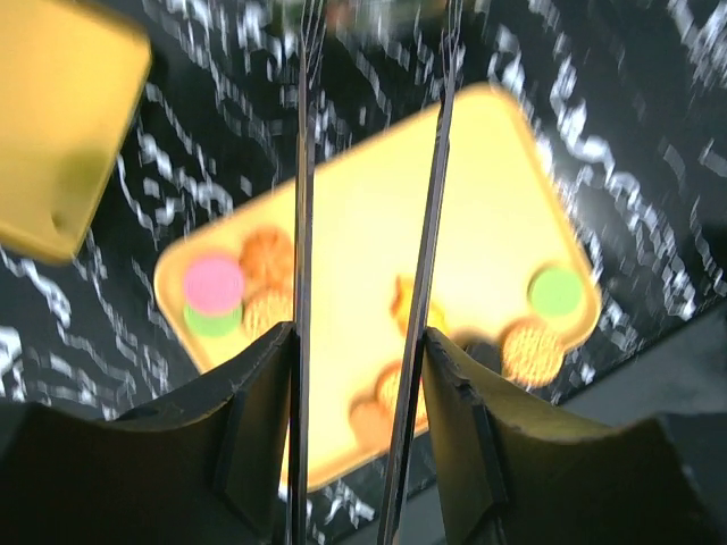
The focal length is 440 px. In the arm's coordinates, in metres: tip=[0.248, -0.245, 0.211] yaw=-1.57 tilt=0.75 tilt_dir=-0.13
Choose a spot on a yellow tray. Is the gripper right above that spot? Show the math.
Yellow tray: at (74, 59)
Spot straight below the gripper: (332, 269)
Error right in the image ≈ -0.181 m
Error up in the image ≈ 0.148 m
Image right, in the arm's axes = (cos(yaw), sin(yaw)) = (cos(-1.57), sin(-1.57)) = (0.001, -1.000)
Image up, in the arm's axes = (-sin(yaw), cos(yaw)) = (1.000, 0.001)
Move = error right × image right + error up × image up = -0.181 × (0.001, -1.000) + 0.148 × (1.000, 0.001) = (0.148, 0.181) m
New position = tip + move = (0.248, -0.245) + (0.148, 0.181) = (0.396, -0.064) m
Distance to move = √(0.148² + 0.181²) = 0.234 m
Lined up (within 0.02 m)? 0.234 ≥ 0.02, so no
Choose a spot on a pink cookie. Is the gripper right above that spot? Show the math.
Pink cookie: at (212, 281)
Spot straight below the gripper: (332, 269)
Error right in the image ≈ -0.089 m
Error up in the image ≈ -0.007 m
Image right, in the arm's axes = (cos(yaw), sin(yaw)) = (cos(-1.57), sin(-1.57)) = (0.001, -1.000)
Image up, in the arm's axes = (-sin(yaw), cos(yaw)) = (1.000, 0.001)
Move = error right × image right + error up × image up = -0.089 × (0.001, -1.000) + (-0.007) × (1.000, 0.001) = (-0.007, 0.089) m
New position = tip + move = (0.248, -0.245) + (-0.007, 0.089) = (0.241, -0.156) m
Distance to move = √((-0.007)² + 0.089²) = 0.089 m
Lined up (within 0.02 m)? 0.089 ≥ 0.02, so no
